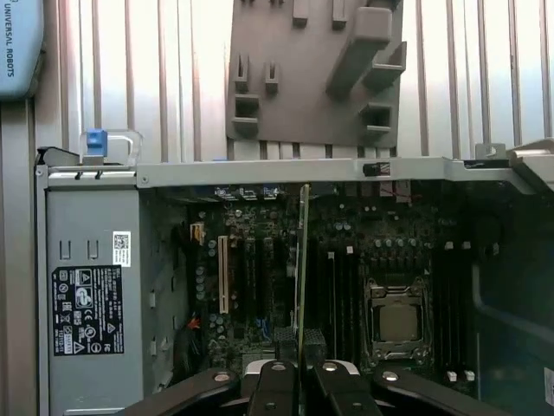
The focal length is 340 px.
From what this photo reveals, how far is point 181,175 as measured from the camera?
9.63 inches

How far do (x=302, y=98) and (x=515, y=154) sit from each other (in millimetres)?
233

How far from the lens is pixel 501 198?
326mm

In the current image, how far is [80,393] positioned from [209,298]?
164 millimetres

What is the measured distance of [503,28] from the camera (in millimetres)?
424

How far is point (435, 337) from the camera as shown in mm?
398

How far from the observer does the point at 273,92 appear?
0.41 meters

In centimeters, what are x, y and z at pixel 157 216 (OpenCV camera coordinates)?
(-9.9, 0.3, 28.8)

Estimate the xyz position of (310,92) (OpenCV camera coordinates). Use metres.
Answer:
(0.042, -0.145, 0.412)

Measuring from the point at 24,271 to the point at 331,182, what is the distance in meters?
0.38

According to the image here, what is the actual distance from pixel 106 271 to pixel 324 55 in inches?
13.30

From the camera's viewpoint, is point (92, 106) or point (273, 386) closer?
point (273, 386)

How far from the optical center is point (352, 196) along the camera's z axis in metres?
0.40

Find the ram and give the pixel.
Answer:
(304, 251)

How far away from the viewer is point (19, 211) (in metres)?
0.41

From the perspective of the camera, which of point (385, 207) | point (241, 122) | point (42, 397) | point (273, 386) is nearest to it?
point (273, 386)

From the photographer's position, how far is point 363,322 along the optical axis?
39.7 cm

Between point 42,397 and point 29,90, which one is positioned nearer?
point 42,397
